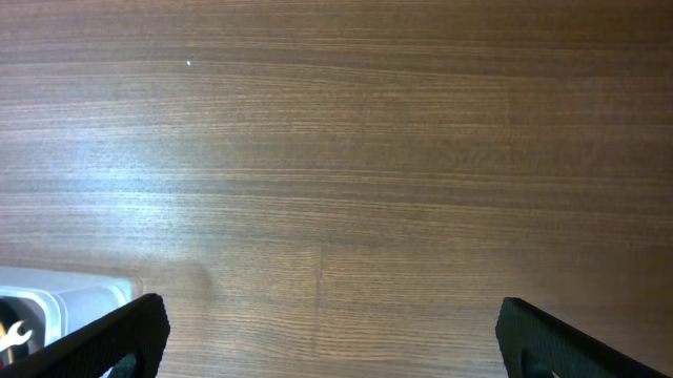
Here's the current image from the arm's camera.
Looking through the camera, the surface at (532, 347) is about 7.9 centimeters away.
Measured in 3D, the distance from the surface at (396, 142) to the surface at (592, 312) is 22.1 centimeters.
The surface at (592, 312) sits 28.7 centimeters from the camera.
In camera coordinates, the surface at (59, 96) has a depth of 34.4 centimeters.
